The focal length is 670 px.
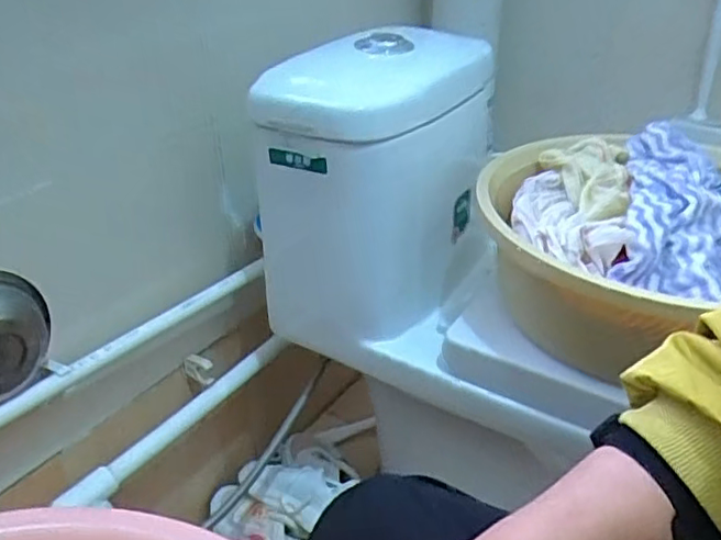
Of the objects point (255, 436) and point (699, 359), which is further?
point (255, 436)

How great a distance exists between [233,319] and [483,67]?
0.46 meters

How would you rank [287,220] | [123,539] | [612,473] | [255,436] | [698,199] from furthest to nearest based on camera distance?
[255,436]
[287,220]
[698,199]
[123,539]
[612,473]

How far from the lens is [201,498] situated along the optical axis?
1.06 meters

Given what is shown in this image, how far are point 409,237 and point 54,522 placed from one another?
1.677ft

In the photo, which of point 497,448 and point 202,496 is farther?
point 202,496

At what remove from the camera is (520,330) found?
677 mm

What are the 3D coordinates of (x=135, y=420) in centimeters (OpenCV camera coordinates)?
(-28.1, 18.9, 83.4)

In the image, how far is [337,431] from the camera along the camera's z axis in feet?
3.66

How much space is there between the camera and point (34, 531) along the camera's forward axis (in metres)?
0.43

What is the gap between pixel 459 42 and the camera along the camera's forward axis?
90.3cm

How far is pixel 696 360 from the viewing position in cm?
35.0

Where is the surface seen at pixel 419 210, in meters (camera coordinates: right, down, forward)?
(0.069, -0.071, 0.792)

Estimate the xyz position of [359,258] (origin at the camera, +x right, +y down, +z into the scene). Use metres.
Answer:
(-0.001, -0.014, 0.833)

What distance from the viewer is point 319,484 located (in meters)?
0.90

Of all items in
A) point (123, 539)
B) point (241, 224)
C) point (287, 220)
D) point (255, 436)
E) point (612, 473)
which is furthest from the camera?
point (255, 436)

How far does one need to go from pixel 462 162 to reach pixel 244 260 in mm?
319

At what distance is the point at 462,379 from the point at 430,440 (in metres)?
0.27

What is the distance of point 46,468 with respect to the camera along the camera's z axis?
73.6 cm

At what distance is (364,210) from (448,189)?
0.11 metres

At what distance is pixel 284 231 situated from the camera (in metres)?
0.80

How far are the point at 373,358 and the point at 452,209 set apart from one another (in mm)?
220

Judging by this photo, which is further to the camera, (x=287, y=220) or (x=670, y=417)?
(x=287, y=220)
